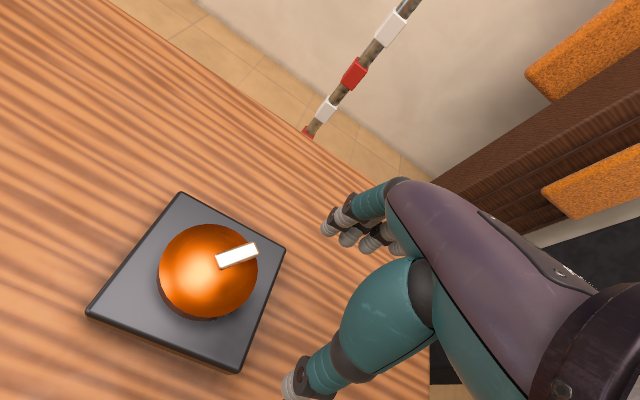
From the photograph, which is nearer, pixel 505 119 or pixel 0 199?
pixel 0 199

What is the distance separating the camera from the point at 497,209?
5.013ft

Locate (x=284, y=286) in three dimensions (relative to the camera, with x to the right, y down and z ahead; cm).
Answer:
(-4.4, 10.7, 35.9)

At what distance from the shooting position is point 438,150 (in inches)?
83.67

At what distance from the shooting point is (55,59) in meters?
0.342

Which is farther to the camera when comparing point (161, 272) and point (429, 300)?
point (161, 272)

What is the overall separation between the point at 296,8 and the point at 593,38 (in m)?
1.419

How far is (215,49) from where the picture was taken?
1680mm

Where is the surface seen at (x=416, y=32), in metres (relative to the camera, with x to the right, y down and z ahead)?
(0.537, -0.932, 1.614)

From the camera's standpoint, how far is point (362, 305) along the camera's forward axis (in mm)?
101

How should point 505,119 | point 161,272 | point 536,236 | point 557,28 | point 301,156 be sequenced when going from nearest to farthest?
point 161,272 < point 301,156 < point 557,28 < point 536,236 < point 505,119

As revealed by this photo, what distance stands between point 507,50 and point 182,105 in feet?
5.937

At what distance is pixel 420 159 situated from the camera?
87.43 inches

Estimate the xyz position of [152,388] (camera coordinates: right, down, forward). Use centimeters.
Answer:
(-14.4, 16.2, 25.0)

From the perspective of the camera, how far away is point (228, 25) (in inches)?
72.28

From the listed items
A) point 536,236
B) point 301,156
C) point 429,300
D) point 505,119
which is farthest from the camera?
point 505,119

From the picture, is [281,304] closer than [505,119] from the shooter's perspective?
Yes

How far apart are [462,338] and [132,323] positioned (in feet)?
0.858

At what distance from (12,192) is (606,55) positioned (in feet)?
6.148

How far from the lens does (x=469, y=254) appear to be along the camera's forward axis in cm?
8.3

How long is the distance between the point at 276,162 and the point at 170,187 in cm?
15.9

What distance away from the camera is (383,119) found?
2051 millimetres

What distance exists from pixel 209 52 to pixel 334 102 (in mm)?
998
